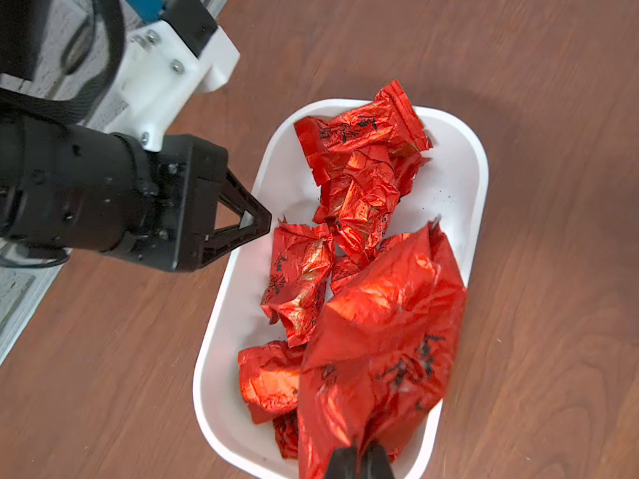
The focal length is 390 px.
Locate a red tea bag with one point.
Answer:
(382,341)

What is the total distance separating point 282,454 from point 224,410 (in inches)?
2.03

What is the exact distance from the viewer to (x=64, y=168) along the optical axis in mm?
179

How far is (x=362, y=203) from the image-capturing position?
28.9 centimetres

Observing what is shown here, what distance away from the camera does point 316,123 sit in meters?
0.30

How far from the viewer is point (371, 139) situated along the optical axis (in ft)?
0.92

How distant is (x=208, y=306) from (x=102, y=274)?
0.14 meters

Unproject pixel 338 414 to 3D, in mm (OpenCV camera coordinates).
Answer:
(5, 42, 98)

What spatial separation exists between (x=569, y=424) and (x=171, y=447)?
31.4 cm

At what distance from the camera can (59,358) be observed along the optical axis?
42.4 cm

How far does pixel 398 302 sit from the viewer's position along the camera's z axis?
114 mm

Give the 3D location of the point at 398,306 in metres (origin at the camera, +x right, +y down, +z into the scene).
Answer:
(0.024, 0.019, 0.114)

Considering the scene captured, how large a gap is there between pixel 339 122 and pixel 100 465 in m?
0.35

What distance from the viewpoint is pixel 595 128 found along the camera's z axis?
28.2cm

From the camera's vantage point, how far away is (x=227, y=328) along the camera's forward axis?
301 millimetres

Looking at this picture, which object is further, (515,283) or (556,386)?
(515,283)

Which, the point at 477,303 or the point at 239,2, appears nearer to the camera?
the point at 477,303

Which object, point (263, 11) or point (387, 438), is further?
point (263, 11)
